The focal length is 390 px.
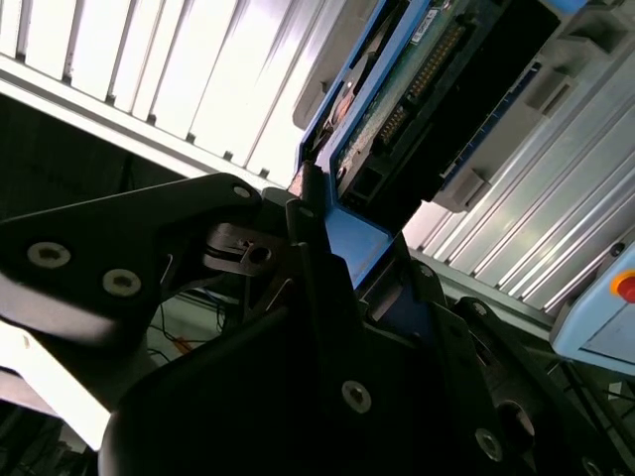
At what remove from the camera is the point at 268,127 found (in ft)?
1.252

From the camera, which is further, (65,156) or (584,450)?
(65,156)

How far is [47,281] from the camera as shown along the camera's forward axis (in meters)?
0.063

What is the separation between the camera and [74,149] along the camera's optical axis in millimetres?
1231

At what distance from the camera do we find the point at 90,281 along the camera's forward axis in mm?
66

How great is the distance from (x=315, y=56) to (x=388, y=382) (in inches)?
12.97

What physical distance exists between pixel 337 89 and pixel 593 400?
1904mm

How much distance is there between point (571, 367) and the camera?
60.11 inches

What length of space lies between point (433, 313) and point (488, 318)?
30 millimetres

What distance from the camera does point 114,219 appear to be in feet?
0.264

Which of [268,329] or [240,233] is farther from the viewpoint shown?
[240,233]

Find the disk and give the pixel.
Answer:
[437, 70]

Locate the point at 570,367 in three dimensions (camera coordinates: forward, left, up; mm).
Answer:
(1522, -994, -517)

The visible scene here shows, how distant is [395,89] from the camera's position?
123mm

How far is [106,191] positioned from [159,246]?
1398 mm

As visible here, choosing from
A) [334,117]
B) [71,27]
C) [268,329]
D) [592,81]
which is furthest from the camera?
[592,81]

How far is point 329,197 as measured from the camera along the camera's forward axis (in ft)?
0.429

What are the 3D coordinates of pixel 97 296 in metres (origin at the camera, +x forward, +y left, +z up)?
(0.065, 0.036, -0.010)
